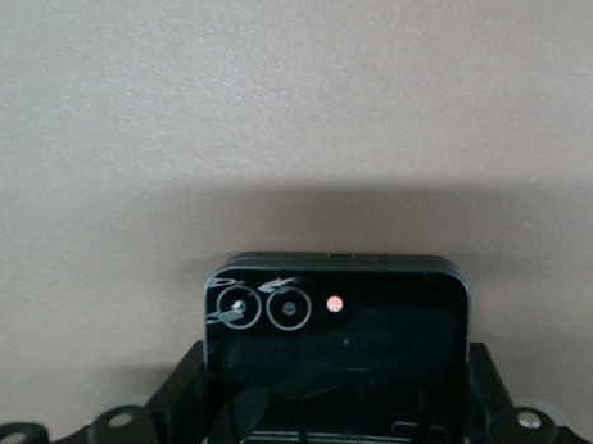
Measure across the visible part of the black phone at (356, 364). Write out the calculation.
Real size ≈ 7.0 cm
Edges: (206, 364), (466, 364)
Apparent size = 466 - 206 = 260 px
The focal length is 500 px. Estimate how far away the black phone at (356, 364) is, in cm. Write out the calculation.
Depth = focal length * real size / apparent size = 500 * 7.0 / 260 = 13.5 cm
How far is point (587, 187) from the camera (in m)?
0.16
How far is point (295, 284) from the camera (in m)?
0.13
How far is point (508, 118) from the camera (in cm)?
15.8
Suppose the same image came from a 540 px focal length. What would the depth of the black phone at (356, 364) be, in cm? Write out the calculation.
Depth = focal length * real size / apparent size = 540 * 7.0 / 260 = 14.5 cm
